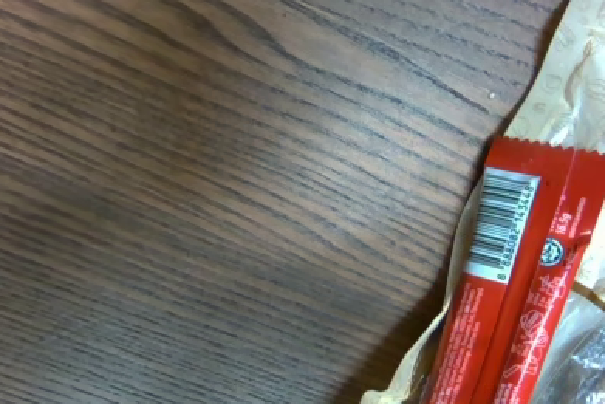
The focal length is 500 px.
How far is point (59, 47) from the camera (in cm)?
14.4
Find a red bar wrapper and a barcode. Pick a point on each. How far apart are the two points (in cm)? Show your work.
Red bar wrapper: pixel (545, 181), depth: about 14.4 cm
Barcode: pixel (508, 188), depth: about 14.9 cm
Offset across the image: about 0.9 cm
Depth offset = 14.9 - 14.4 = 0.5 cm
Total distance = sqrt(offset across the image^2 + depth offset^2) = sqrt(0.9^2 + 0.5^2) = 1.0 cm
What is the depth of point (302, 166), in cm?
15.6
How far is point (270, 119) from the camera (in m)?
0.152
